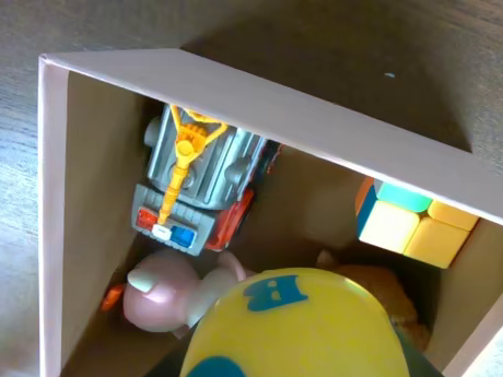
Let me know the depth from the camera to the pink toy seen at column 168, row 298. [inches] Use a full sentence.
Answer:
Along the camera's viewing axis, the pink toy seen at column 168, row 298 is 8.6 in out.
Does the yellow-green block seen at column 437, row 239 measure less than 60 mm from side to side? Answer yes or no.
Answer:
yes
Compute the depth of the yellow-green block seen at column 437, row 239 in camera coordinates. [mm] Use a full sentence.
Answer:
From where the picture was taken, the yellow-green block seen at column 437, row 239 is about 176 mm away.
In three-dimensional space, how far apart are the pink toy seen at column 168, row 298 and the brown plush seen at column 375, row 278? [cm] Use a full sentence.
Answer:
As the crow flies, the pink toy seen at column 168, row 298 to the brown plush seen at column 375, row 278 is 12.5 cm.
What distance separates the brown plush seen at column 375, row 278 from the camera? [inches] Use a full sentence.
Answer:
Looking through the camera, the brown plush seen at column 375, row 278 is about 7.7 in away.
